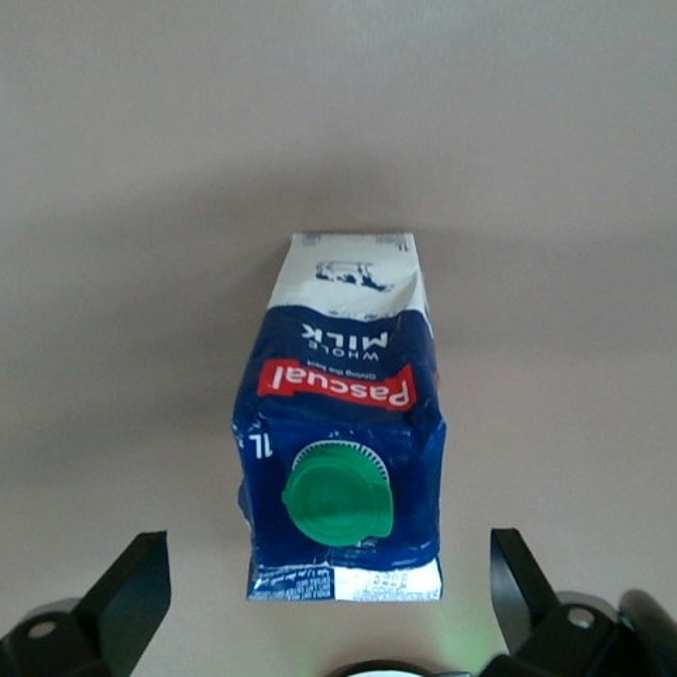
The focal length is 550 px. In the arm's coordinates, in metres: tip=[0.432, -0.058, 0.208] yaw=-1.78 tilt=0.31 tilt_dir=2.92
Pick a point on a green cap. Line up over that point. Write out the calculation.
Green cap: at (339, 499)
Where the gripper would land: (331, 522)
Error right in the image ≈ 0.003 m
Error up in the image ≈ 0.008 m
Image right, in the arm's axes = (cos(yaw), sin(yaw)) = (cos(-1.78), sin(-1.78)) = (-0.208, -0.978)
Image up, in the arm's axes = (-sin(yaw), cos(yaw)) = (0.978, -0.208)
Move = error right × image right + error up × image up = 0.003 × (-0.208, -0.978) + 0.008 × (0.978, -0.208) = (0.007, -0.005) m
Goal = tip + move = (0.432, -0.058) + (0.007, -0.005) = (0.439, -0.063) m
Length of the move = √(0.007² + (-0.005)²) = 0.009 m
Lined up already (within 0.02 m)? 0.009 < 0.02, so yes
